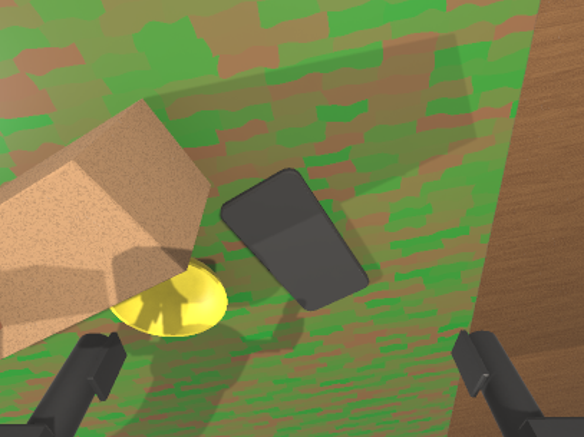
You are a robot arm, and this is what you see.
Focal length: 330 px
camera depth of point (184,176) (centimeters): 22.2
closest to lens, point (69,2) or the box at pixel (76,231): box at pixel (76,231)
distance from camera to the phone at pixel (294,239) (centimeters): 28.1
